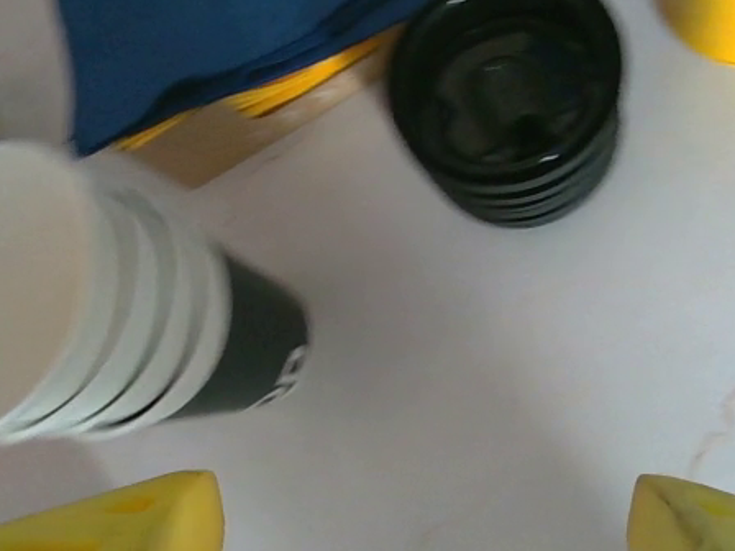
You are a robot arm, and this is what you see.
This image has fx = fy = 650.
- Is the separation between the stacked black lids and the tool tip below 300 millimetres? Return a boolean.
- true
